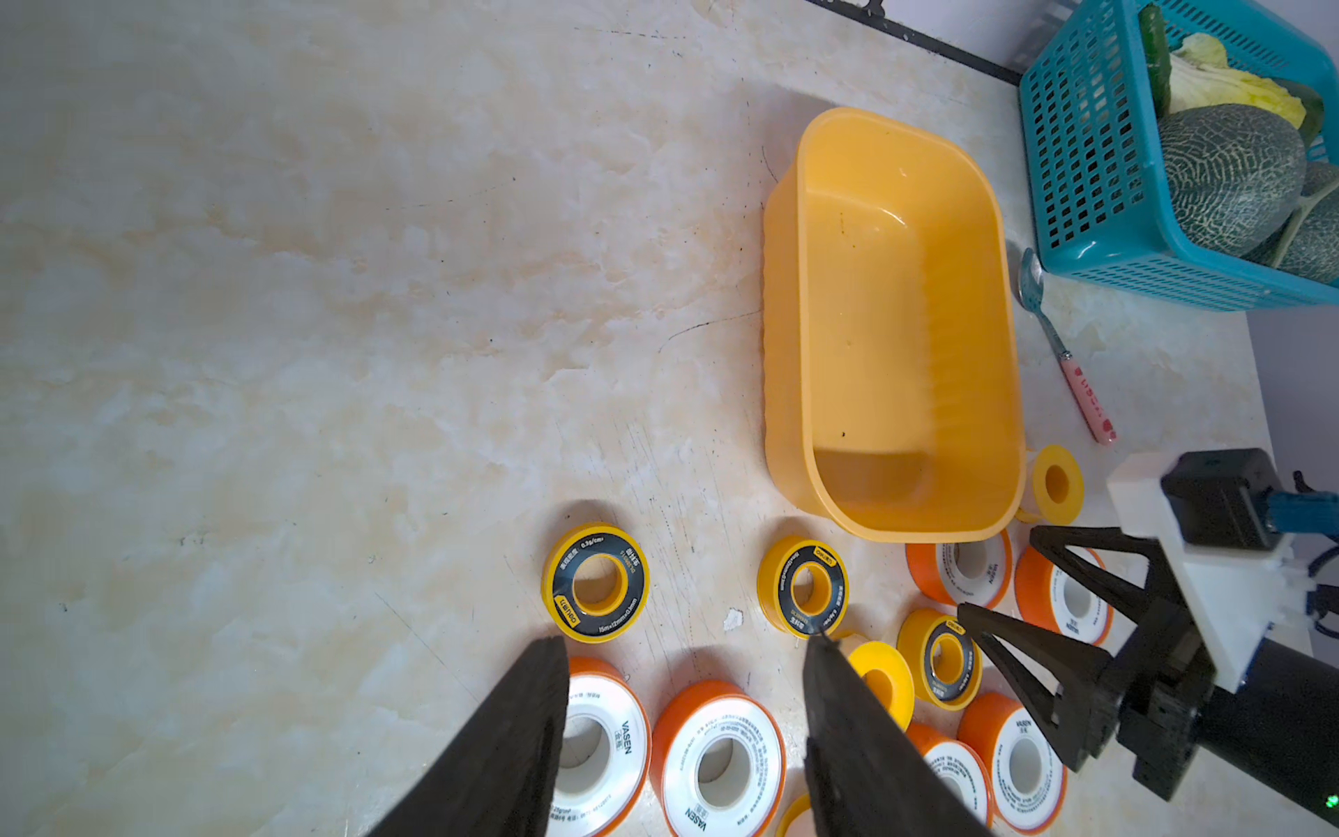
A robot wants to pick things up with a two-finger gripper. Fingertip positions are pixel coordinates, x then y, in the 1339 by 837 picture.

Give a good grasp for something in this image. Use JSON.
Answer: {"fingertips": [[877, 491], [881, 575]]}

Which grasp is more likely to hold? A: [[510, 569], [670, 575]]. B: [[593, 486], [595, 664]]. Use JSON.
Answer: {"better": "A", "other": "blocked"}

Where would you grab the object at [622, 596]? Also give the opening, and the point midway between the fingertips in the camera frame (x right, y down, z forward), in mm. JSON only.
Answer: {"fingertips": [[536, 533], [651, 617]], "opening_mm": 76, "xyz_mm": [-42, 86, 251]}

